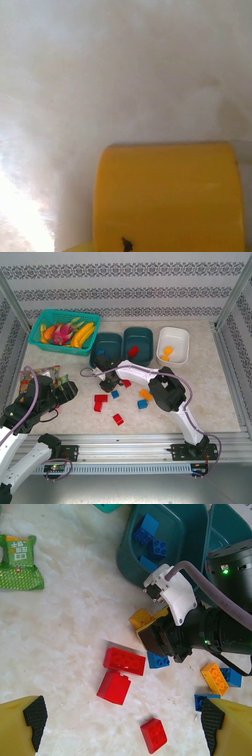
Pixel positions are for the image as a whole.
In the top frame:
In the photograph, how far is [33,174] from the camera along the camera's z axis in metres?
0.09

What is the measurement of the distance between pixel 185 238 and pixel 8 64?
58mm

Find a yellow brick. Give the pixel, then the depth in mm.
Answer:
[170,217], 71 mm

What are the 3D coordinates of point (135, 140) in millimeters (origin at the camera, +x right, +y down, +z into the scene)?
(2, 4, 89)

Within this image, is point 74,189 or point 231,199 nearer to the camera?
point 231,199

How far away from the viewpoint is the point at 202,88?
0.278 feet

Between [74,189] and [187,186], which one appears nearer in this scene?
[187,186]

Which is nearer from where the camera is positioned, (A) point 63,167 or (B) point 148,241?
(B) point 148,241

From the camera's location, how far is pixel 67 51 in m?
0.09

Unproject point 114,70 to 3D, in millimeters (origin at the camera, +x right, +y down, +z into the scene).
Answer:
(-3, -13, 87)

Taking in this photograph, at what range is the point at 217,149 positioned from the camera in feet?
0.26

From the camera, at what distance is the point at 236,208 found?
0.07m

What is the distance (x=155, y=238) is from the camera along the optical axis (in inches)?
2.82

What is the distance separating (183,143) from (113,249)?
31mm

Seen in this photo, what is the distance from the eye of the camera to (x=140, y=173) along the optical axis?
0.08m

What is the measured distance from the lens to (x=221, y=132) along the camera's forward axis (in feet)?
0.28

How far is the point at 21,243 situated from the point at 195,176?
52 mm
